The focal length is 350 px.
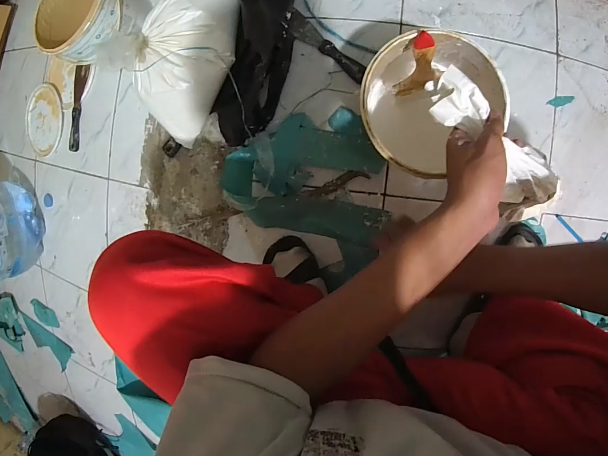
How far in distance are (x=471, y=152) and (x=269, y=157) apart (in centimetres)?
34.8

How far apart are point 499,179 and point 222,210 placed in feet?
1.628

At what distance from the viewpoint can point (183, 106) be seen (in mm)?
538

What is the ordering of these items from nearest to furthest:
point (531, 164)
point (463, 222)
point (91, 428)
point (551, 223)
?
point (463, 222)
point (531, 164)
point (551, 223)
point (91, 428)

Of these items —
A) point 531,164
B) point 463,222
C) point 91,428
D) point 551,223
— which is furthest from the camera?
point 91,428

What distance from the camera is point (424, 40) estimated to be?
34.4 cm

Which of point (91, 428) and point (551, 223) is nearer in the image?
point (551, 223)

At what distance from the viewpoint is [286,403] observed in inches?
10.83

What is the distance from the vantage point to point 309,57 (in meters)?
0.546

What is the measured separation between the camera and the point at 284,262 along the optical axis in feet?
2.034

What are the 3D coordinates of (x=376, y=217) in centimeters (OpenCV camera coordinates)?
(12.3, -1.8, 59.1)

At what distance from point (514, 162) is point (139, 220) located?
2.219ft

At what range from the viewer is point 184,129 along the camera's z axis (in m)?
0.573

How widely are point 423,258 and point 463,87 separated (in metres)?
0.178

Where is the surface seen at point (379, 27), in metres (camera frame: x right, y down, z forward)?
(0.120, -0.336, 0.513)

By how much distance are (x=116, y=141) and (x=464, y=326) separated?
76.2 centimetres

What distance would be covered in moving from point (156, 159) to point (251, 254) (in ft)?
0.865

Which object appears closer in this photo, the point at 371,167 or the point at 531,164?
the point at 531,164

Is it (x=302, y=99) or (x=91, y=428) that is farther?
(x=91, y=428)

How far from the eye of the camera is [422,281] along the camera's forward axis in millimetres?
284

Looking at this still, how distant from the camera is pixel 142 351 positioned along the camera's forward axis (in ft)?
0.948

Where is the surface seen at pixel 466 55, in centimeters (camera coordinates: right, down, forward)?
(20.5, -22.1, 37.6)

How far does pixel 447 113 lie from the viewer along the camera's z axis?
0.315 meters
